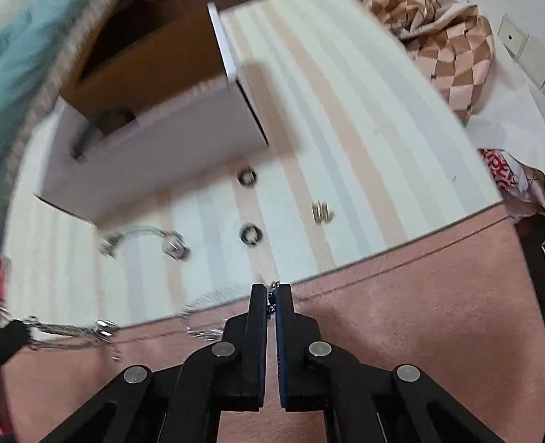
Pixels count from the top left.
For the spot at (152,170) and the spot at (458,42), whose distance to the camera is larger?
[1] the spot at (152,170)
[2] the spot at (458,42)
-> 2
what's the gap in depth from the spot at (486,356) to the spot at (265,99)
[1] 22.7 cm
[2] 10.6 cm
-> 2
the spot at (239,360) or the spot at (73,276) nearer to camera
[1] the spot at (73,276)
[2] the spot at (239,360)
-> 2
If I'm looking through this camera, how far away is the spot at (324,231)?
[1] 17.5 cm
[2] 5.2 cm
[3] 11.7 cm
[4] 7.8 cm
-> 1
